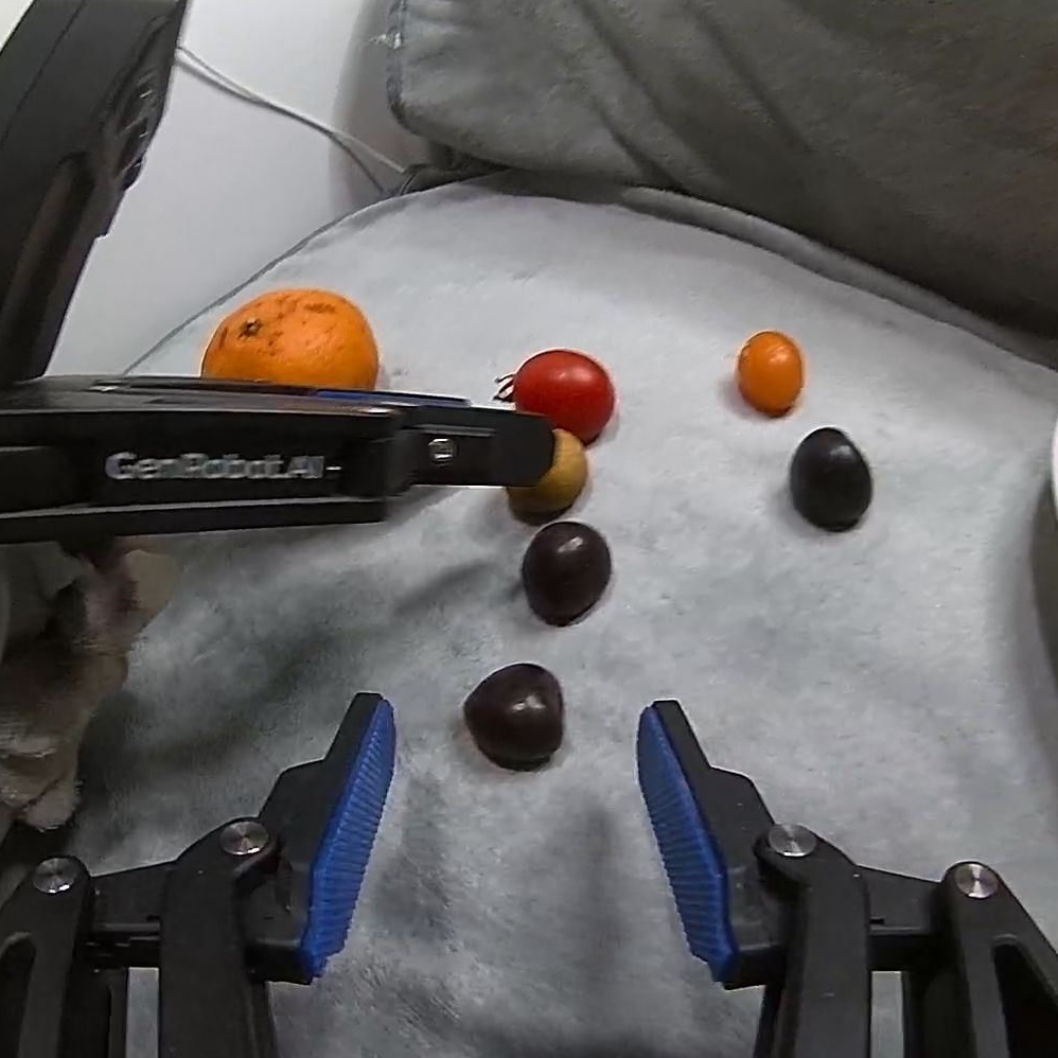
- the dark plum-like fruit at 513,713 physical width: 22 millimetres
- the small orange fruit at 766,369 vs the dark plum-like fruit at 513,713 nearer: the dark plum-like fruit
